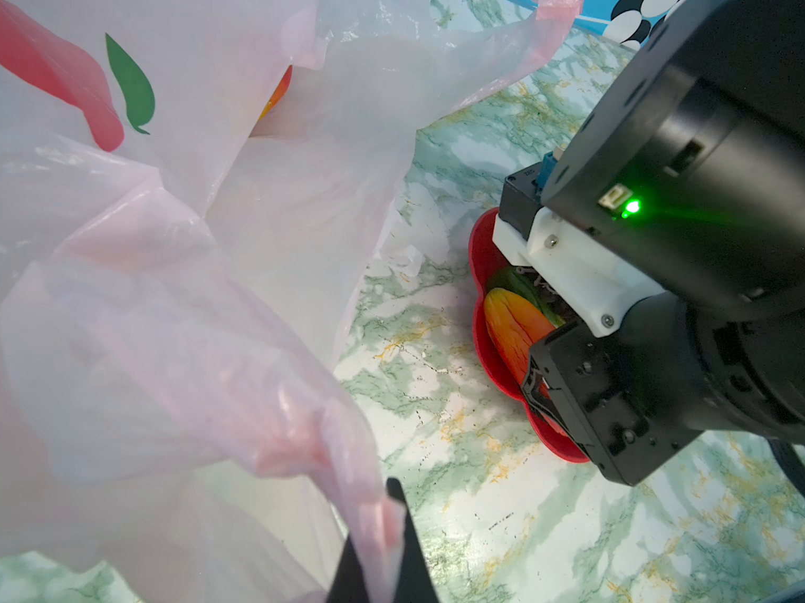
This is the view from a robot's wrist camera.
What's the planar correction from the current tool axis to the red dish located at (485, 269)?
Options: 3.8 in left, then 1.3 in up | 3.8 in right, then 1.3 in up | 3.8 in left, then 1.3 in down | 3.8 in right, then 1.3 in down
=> 3.8 in right, then 1.3 in down
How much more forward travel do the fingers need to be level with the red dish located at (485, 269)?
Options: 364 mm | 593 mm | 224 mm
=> 224 mm
